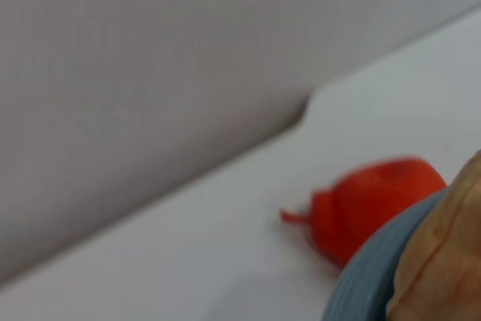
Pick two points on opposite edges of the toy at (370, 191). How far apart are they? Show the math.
Physical size: about 8.2 cm
Edge pixels: (309, 240), (415, 157)
Size in the image = sqrt((415 - 309)^2 + (240 - 157)^2) = 135 px
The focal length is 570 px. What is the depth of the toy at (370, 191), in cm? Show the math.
Depth = focal length * physical size / size in the image = 570 * 8.2 / 135 = 34.6 cm
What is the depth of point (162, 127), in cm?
38.1
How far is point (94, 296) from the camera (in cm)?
33.5
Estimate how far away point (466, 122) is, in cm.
45.6
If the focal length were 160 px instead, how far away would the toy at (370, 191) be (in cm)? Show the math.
Depth = focal length * physical size / size in the image = 160 * 8.2 / 135 = 9.7 cm
